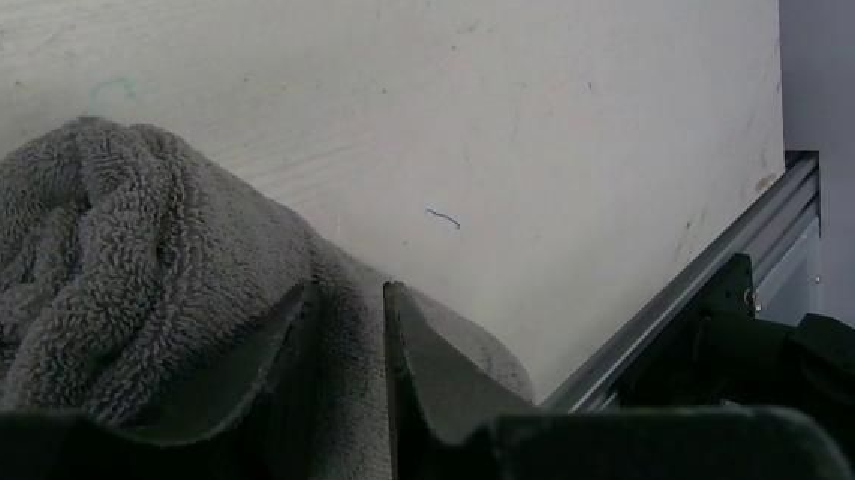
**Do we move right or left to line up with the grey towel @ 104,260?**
left

